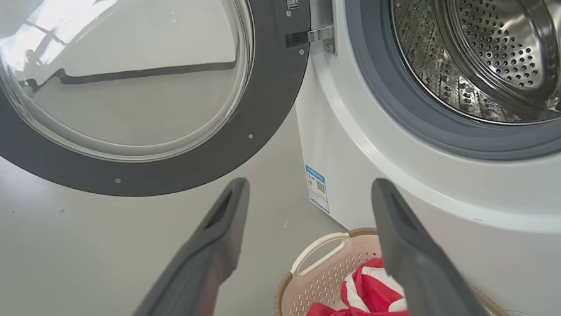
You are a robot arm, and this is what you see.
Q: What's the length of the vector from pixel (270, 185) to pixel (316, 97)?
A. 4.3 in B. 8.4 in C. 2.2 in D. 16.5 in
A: D
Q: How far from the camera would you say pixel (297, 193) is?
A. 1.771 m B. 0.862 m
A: B
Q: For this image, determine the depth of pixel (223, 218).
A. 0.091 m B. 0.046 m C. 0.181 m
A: A
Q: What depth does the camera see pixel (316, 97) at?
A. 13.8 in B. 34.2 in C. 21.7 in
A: C
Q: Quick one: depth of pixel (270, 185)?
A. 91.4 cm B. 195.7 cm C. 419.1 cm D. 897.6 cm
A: A
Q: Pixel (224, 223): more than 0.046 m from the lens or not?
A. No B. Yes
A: B
